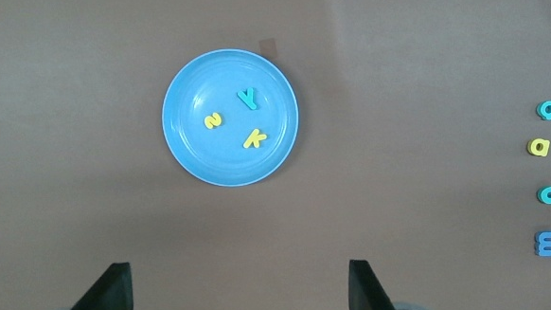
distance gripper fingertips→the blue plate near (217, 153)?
~39.4 centimetres
